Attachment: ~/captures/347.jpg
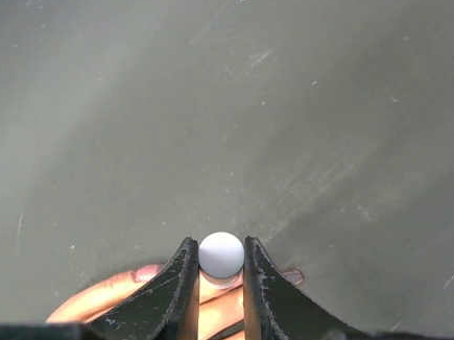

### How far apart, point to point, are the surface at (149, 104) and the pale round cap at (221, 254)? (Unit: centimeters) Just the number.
13.9

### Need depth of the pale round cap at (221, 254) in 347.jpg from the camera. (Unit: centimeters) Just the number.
13.2

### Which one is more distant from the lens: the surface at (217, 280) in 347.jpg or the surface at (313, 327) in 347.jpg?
surface at (217, 280) in 347.jpg

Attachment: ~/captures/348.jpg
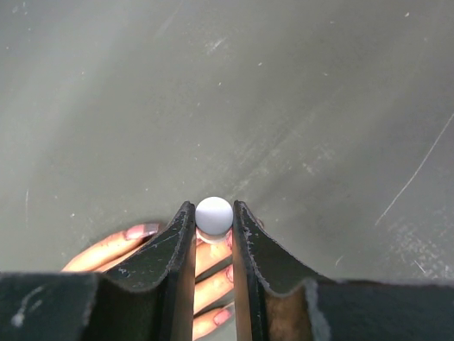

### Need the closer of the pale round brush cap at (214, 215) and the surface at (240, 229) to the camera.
surface at (240, 229)

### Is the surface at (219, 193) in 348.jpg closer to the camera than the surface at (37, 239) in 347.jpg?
yes

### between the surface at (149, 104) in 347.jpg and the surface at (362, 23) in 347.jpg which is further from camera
surface at (149, 104) in 347.jpg

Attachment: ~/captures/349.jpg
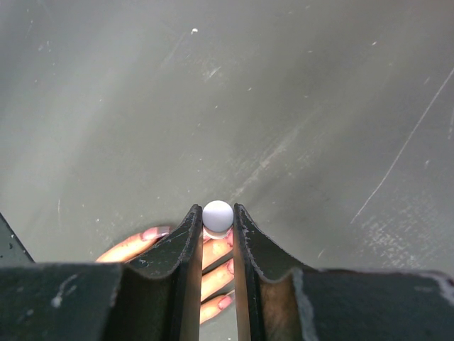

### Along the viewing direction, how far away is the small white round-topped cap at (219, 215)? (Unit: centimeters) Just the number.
13.3

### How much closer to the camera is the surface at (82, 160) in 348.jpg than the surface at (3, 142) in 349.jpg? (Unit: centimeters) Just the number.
4.2

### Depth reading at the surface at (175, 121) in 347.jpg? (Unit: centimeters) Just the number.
23.7

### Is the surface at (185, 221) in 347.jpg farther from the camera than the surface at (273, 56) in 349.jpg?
yes

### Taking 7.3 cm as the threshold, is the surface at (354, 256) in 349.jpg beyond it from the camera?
yes

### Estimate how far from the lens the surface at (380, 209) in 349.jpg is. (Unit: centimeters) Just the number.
17.1

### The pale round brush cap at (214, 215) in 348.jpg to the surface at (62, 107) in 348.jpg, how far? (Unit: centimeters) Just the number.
18.7

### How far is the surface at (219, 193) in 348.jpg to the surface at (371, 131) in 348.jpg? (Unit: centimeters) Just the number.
9.6

